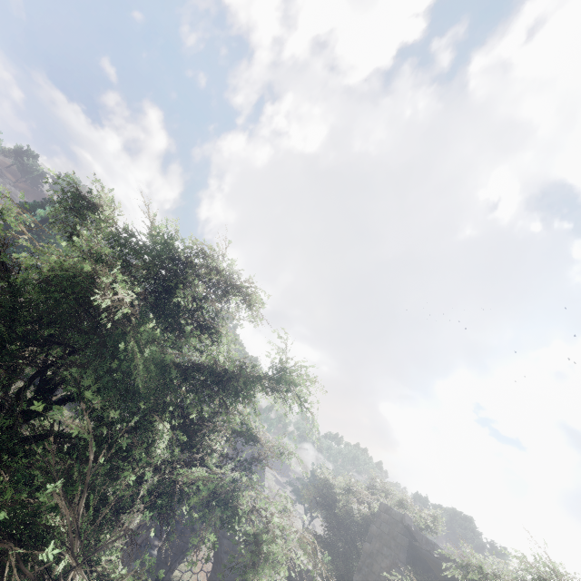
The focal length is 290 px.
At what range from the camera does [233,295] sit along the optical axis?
5.41m

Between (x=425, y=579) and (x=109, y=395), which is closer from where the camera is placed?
(x=109, y=395)

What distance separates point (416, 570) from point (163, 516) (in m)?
18.0

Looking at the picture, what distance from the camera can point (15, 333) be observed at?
13.3ft

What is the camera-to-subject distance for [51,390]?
4.99 m

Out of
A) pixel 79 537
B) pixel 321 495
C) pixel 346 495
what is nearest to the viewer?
pixel 79 537

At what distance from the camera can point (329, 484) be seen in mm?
20781

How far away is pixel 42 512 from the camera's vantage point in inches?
87.3

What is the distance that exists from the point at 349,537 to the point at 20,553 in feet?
77.8

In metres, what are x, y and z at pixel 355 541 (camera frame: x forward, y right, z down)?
(19.34, 4.32, 16.71)

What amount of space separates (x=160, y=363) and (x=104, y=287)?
1413 mm

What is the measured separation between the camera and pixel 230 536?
1223 centimetres

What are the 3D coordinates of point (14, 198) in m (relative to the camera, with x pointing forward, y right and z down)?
(75.00, -71.13, -23.79)

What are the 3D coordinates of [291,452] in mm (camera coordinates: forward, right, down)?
(5293, 25, 2952)

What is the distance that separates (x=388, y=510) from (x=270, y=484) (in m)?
45.3

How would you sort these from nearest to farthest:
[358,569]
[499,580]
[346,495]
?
[499,580]
[358,569]
[346,495]

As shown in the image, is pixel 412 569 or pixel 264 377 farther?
pixel 412 569

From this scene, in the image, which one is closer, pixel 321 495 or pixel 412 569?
pixel 412 569

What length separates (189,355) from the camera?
12.9 feet

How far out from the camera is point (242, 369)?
13.1 ft

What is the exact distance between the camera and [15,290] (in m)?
4.51

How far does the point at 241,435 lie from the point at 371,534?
47.5ft

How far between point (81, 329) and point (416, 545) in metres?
17.0
